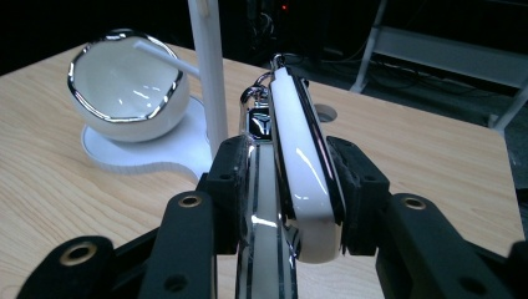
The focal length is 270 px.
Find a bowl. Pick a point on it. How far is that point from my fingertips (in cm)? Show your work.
Where the fingertips would meet: pixel (284, 165), depth ≈ 11.2 cm
Bowl: pixel (128, 90), depth ≈ 36.4 cm
Ahead = object depth - fingertip depth = 36.4 - 11.2 = 25.2 cm
Right of the fingertips ≈ -19.0 cm
Down from the fingertips ≈ -8.6 cm
Total distance = √(ahead² + right² + down²) = √(25.2² + (-19.0)² + (-8.6)²) = 32.7 cm
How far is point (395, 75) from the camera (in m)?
1.826
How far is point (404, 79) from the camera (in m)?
1.792
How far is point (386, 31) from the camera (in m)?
1.424
